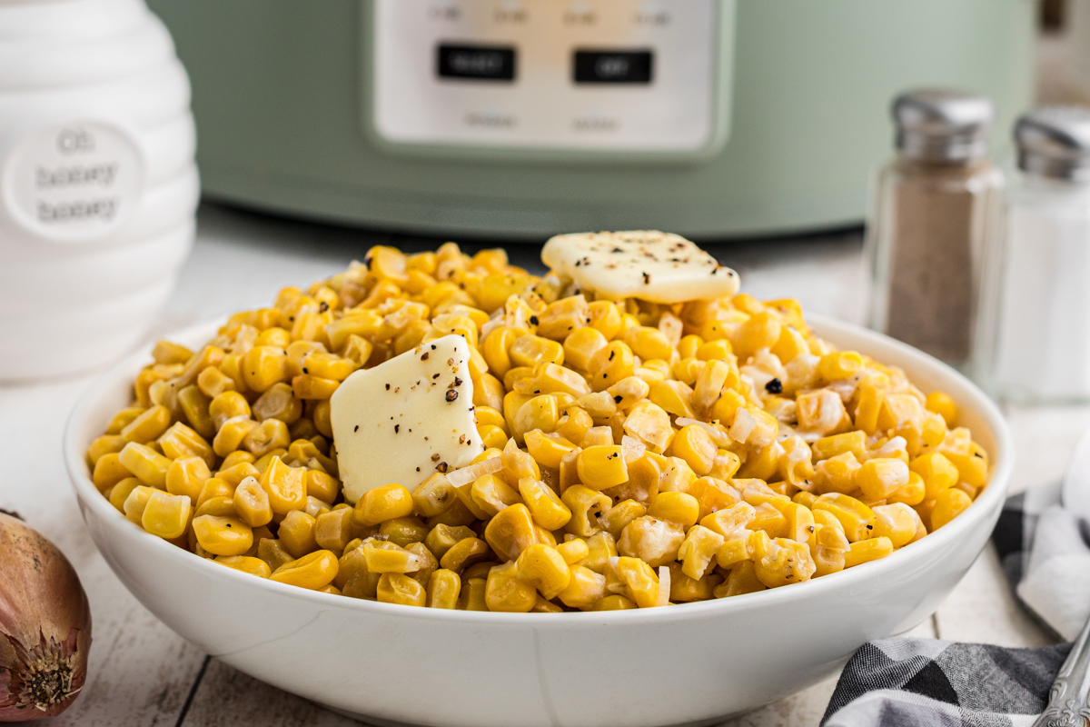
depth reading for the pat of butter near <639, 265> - 0.420 m
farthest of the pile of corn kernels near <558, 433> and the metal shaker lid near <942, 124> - the metal shaker lid
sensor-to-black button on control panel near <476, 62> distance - 0.585 m
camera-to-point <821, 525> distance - 0.372 m
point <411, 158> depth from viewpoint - 0.601 m
